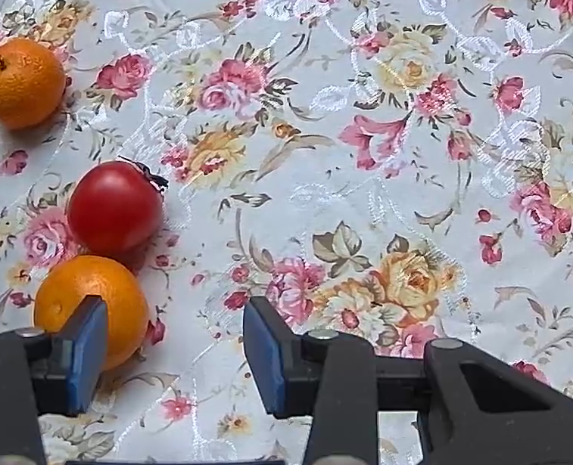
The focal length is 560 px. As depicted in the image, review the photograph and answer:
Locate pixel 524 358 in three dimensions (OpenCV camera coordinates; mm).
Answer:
(92, 49, 198)

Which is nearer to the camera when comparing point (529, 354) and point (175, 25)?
point (529, 354)

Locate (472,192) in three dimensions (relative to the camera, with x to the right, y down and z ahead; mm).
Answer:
(74, -14, 215)

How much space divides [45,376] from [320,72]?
0.595ft

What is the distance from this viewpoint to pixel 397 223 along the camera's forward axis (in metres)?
0.215

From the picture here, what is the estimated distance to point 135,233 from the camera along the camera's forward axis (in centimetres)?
20.5

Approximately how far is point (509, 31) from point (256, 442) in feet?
0.659

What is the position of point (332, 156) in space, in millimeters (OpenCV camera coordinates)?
(19, -30, 224)

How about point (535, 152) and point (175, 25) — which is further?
point (175, 25)

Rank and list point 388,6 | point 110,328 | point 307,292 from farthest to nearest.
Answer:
point 388,6 → point 307,292 → point 110,328

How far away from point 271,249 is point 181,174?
0.049 metres

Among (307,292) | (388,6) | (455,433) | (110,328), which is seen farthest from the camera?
(388,6)

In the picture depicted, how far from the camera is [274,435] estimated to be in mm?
198

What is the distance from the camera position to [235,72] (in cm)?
23.6

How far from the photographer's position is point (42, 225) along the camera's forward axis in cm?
22.6

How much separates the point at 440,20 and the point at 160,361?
0.610 feet

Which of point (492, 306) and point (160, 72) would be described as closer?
point (492, 306)

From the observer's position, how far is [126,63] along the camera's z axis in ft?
0.797

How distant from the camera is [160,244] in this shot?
221mm

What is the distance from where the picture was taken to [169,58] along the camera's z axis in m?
0.241

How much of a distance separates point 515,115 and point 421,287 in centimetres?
8.3

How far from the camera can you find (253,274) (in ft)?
0.706

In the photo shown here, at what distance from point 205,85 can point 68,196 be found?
0.077m
